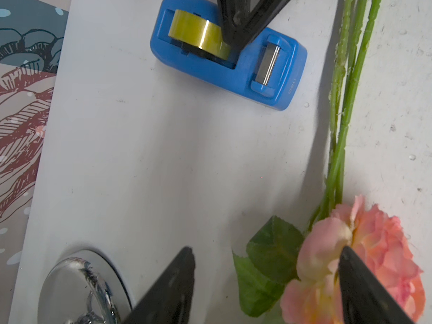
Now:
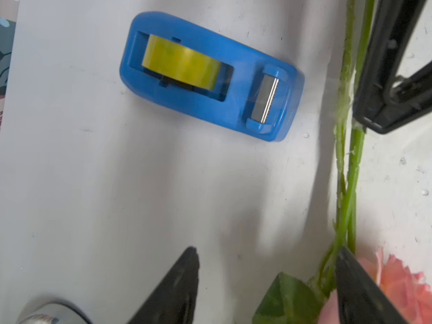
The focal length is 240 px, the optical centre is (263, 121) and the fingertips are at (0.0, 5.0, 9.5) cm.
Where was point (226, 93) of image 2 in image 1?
[236, 62]
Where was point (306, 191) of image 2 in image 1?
[304, 155]
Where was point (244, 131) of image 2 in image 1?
[250, 96]
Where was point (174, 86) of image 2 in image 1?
[193, 54]
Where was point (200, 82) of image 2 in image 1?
[216, 50]
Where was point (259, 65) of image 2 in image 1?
[265, 38]
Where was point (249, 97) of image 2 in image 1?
[256, 65]
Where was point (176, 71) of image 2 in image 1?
[196, 39]
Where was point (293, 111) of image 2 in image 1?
[295, 82]
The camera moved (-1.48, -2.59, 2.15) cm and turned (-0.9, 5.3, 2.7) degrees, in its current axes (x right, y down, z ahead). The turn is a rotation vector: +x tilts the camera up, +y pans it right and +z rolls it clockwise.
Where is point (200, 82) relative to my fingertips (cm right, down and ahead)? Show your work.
Match in image 1: (216, 50)
Lens distortion: small, but non-square pixels can throw off triangulation
Depth: about 14.2 cm
Right of the camera = (x - centre x) * depth / focal length = (200 - 263) * 14.2 / 240 = -3.7 cm
Down from the camera = (y - centre y) * depth / focal length = (82 - 121) * 14.2 / 240 = -2.3 cm
From the fingertips = (right, down, depth) - fingertips = (-3.7, -2.3, 14.2) - (0.0, 5.0, 9.5) = (-3.7, -7.3, 4.7) cm
Between the fingers? no
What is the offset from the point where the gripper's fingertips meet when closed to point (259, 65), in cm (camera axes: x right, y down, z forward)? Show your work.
Match in image 1: (265, 38)
Lens distortion: small, but non-square pixels can throw off triangulation
Depth: about 15.3 cm
Right of the camera: about -0.3 cm
Down from the camera: about -3.3 cm
From the fingertips = (right, down, depth) - fingertips = (-0.3, -3.3, 15.3) - (0.0, 5.0, 9.5) = (-0.3, -8.3, 5.8) cm
Between the fingers? no
